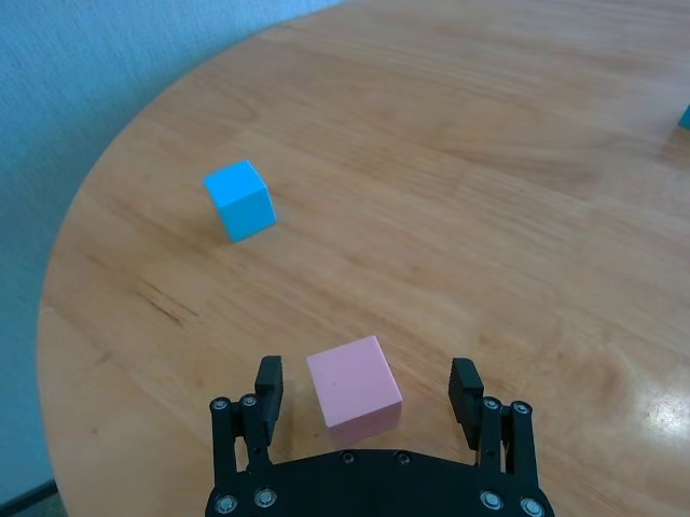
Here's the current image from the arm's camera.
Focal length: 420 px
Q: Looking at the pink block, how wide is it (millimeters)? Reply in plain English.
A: That'd be about 30 millimetres.
